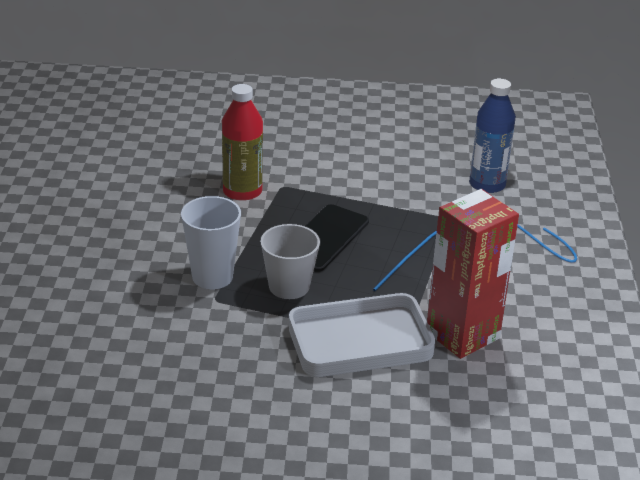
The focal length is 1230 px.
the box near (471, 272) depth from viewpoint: 5.0 feet
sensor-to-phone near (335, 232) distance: 5.9 feet
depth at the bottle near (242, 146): 6.0 feet
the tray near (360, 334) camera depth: 5.3 feet
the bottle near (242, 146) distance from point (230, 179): 0.2 feet
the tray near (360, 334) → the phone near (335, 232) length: 0.7 feet
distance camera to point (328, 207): 6.1 feet
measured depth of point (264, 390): 5.1 feet
